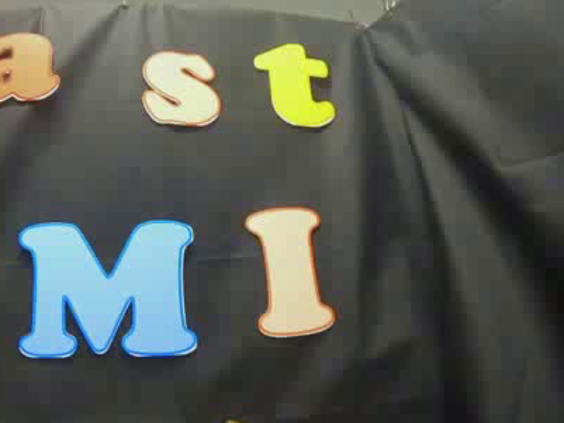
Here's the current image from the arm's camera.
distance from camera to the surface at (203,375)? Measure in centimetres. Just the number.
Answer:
80.2
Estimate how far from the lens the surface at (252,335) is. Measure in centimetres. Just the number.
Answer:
86.2
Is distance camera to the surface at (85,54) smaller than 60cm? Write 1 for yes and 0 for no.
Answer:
0
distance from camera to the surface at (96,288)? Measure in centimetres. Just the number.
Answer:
79.0
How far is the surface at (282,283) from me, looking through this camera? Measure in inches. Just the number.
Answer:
36.2
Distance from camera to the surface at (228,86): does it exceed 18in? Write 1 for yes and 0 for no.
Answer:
1
